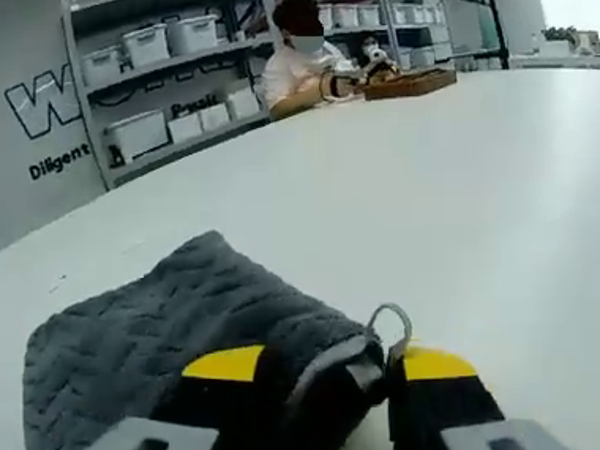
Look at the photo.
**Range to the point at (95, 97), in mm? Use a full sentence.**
In camera coordinates, the point at (95, 97) has a depth of 2110mm.

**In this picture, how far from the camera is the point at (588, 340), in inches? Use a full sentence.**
The point at (588, 340) appears at a camera distance of 4.7in.

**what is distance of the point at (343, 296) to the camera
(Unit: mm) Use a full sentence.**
Looking through the camera, the point at (343, 296) is about 230mm away.

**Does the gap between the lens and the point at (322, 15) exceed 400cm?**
nope

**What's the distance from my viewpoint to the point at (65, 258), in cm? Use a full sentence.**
Relative to the camera, the point at (65, 258) sits at a depth of 47.6cm.

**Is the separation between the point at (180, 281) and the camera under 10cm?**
nope

